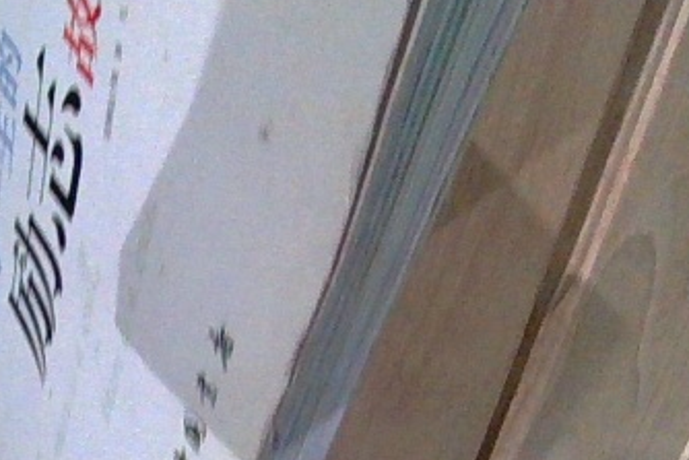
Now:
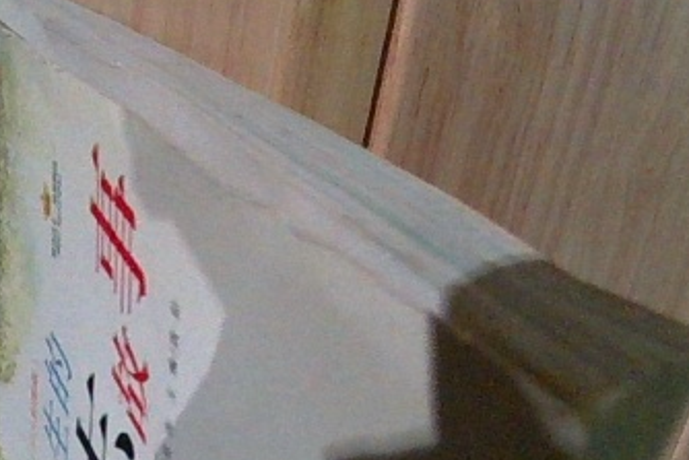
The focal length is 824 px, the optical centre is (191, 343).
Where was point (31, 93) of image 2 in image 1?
out of view
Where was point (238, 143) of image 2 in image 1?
out of view
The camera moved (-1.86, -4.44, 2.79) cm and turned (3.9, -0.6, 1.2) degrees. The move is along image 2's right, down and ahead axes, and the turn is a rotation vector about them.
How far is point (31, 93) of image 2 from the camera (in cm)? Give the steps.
Match in image 1: out of view, so can't triangulate
Depth ≈ 13.5 cm
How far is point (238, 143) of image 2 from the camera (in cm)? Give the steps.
Match in image 1: out of view, so can't triangulate
Depth ≈ 9.0 cm
